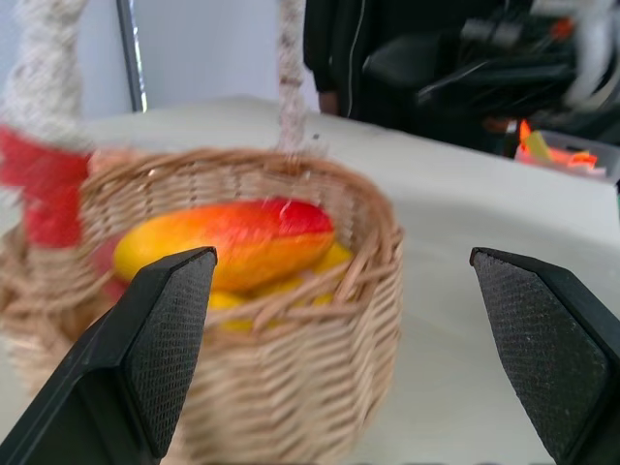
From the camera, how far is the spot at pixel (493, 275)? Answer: 3.6 inches
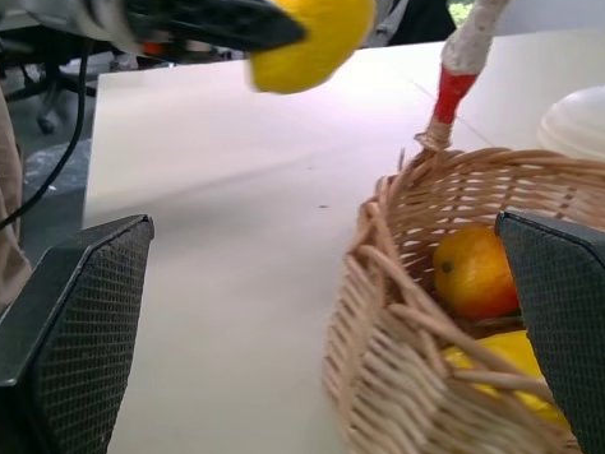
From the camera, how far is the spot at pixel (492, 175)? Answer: 11.5 inches
